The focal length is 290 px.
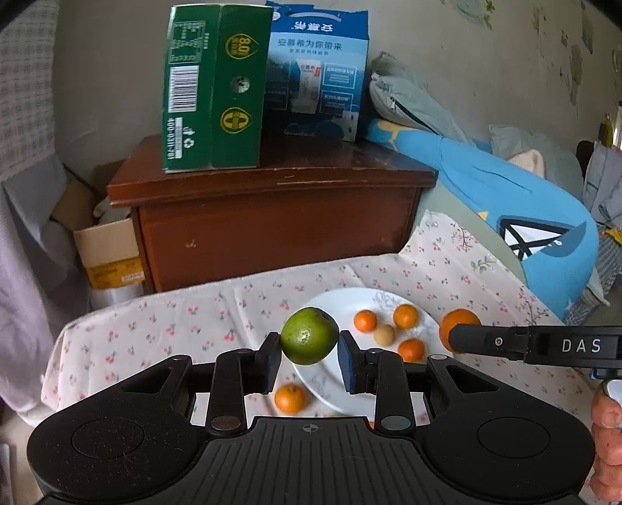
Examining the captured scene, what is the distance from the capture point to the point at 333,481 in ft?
0.141

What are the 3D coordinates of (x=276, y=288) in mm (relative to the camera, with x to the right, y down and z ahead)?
(-49, 29, 412)

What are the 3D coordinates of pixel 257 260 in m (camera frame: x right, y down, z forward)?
(-0.078, -0.011, 0.419)

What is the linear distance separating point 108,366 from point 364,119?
2.274ft

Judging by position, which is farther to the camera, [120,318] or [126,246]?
[126,246]

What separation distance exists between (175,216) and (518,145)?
1139mm

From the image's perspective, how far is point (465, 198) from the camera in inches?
15.95

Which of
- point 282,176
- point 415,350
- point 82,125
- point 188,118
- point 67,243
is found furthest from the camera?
point 82,125

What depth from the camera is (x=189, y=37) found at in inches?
8.24

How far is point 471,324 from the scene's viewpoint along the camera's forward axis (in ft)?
0.523

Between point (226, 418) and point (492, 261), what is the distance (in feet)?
1.395

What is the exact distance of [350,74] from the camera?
483 millimetres

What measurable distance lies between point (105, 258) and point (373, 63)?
30.47 inches

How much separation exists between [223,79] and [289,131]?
324 millimetres

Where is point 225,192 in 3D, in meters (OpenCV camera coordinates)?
(-0.101, -0.090, 0.322)

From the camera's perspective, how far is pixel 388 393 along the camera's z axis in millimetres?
74

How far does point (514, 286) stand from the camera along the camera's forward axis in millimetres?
339

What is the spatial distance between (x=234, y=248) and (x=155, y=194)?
0.137 m

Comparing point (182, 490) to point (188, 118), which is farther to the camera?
point (188, 118)

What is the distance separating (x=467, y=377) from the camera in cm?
7.9

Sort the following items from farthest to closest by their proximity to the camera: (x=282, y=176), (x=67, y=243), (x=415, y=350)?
(x=67, y=243)
(x=282, y=176)
(x=415, y=350)

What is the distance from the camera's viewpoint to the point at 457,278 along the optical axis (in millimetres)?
432

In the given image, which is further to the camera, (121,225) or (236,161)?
(121,225)
